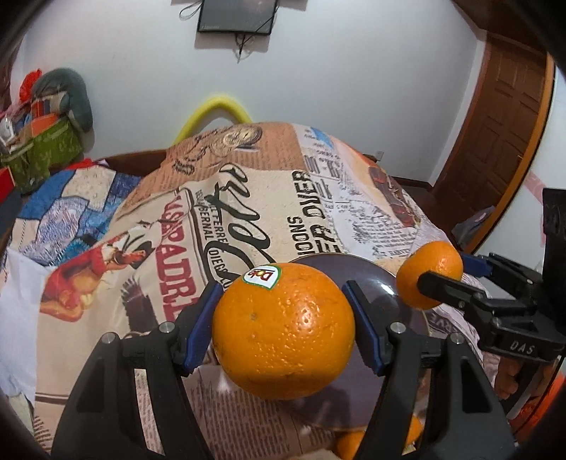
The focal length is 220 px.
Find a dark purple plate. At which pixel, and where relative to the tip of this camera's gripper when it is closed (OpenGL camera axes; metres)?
(374,279), offset (0.107, -0.025, -0.106)

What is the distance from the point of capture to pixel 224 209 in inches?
11.83

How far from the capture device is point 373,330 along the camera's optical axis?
0.07m

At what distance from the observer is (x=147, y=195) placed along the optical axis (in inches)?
14.62

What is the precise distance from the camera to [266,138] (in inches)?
18.36

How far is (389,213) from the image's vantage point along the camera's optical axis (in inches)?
15.33

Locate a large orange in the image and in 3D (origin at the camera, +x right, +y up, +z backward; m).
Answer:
[283, 334], at (0.000, -0.037, -0.070)

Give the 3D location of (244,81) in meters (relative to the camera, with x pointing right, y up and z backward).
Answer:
(-0.226, 0.845, -1.035)

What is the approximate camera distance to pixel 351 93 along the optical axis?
1.20 metres

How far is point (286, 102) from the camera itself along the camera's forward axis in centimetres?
118.5

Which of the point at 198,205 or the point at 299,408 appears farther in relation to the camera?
the point at 198,205

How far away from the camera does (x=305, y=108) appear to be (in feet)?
4.05

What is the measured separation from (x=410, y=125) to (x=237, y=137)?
1660 millimetres

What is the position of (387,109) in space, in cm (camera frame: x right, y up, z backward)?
(77.2, 89.0, -132.5)

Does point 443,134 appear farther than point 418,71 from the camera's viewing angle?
Yes

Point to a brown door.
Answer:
[502,141]

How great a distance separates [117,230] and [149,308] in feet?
0.71

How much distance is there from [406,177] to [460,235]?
2.671 feet

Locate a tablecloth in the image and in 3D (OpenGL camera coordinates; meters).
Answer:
(247, 197), at (-0.059, 0.049, -0.344)

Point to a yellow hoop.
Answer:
(212, 113)

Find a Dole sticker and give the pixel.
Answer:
(263, 276)

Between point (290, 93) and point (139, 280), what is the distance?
131.6cm

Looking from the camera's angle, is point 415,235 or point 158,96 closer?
point 415,235
